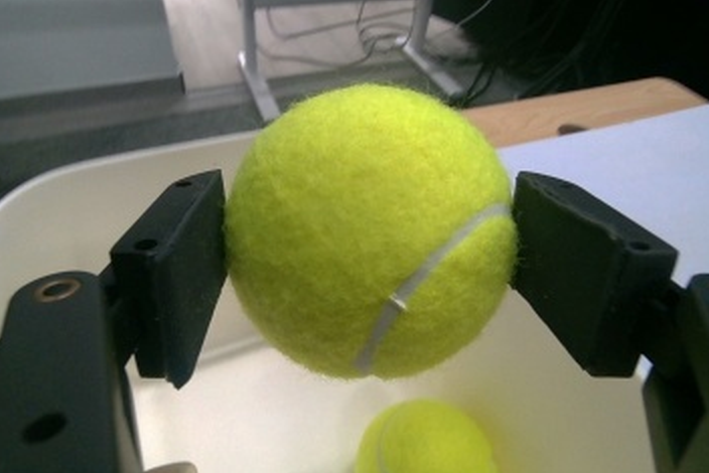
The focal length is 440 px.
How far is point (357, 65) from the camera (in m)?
1.935
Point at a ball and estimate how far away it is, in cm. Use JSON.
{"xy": [371, 230], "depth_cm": 8.5}
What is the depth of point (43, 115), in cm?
147.0
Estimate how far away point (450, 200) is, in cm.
8.8
